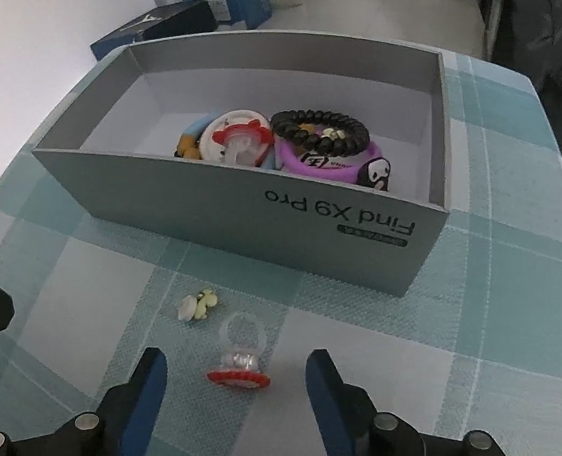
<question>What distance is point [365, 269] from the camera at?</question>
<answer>12.5 centimeters.</answer>
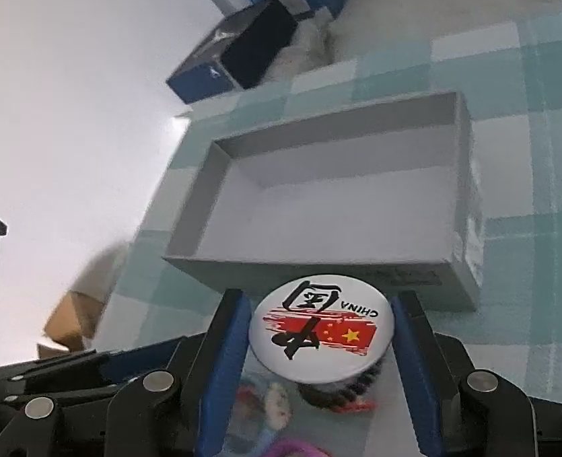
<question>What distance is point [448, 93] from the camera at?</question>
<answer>19.2 centimeters.</answer>
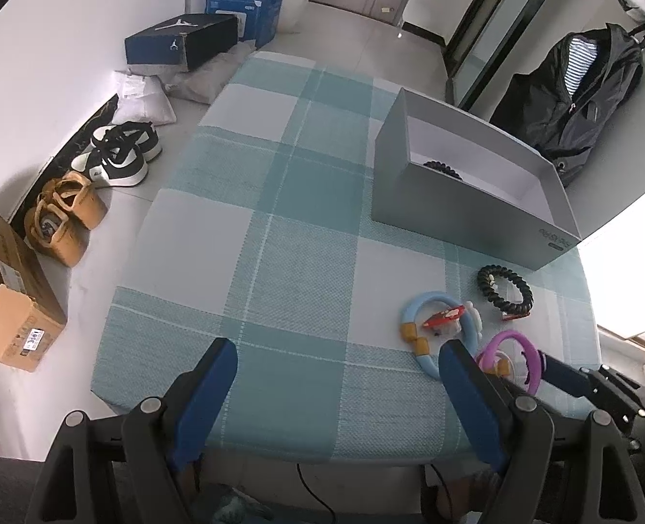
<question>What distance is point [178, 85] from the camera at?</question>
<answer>75.6 centimeters.</answer>
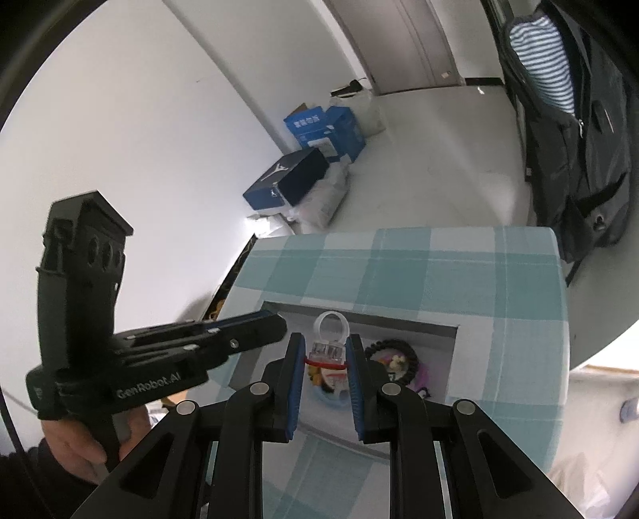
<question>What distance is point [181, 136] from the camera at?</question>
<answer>77.6 centimeters.</answer>
